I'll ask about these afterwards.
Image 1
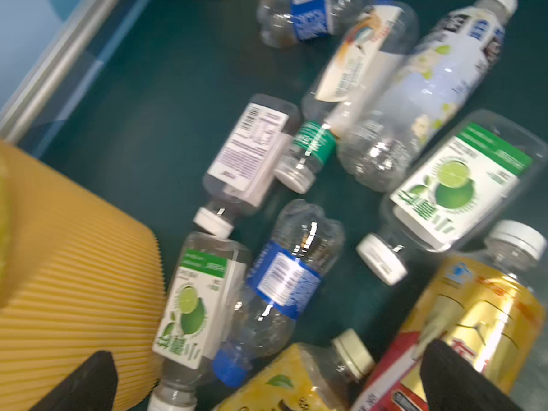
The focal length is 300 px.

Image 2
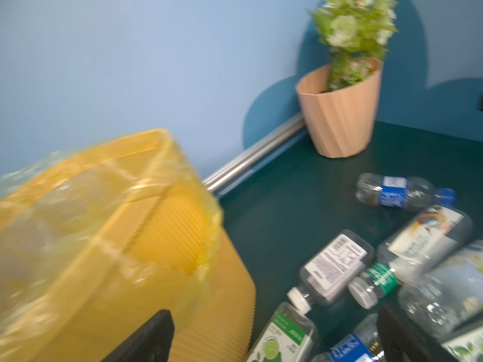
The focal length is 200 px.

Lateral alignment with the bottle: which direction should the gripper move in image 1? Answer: right
